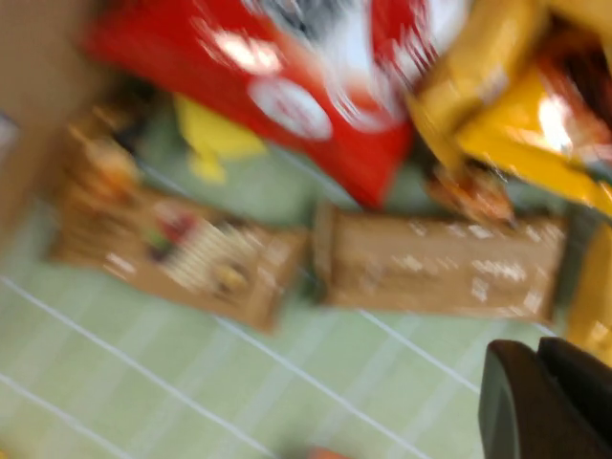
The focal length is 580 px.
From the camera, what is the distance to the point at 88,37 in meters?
0.211

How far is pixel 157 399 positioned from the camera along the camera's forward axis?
12.23 inches

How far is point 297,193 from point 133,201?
0.081 meters

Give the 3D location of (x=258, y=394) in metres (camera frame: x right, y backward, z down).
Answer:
(-0.023, -0.310, 0.081)

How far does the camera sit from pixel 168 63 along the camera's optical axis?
0.209 metres

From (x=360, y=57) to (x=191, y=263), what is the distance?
0.134 metres

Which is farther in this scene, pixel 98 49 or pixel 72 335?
pixel 72 335

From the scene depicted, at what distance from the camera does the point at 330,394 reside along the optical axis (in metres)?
0.309

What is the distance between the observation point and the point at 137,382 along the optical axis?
310 millimetres

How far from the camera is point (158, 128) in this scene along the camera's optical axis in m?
0.289

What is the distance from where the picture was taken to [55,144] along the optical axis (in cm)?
25.7

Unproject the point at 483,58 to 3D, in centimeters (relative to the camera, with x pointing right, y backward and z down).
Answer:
(7.0, -22.7, -7.1)

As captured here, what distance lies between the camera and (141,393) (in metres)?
0.311

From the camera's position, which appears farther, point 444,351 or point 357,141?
point 444,351

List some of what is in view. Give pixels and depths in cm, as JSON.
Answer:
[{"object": "red chip bag", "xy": [288, 86], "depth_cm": 21.4}, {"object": "brown snack bar", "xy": [440, 263], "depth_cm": 28.4}]

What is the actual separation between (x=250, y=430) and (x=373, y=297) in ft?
0.327

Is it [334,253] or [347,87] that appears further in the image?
[334,253]

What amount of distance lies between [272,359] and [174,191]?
101 millimetres
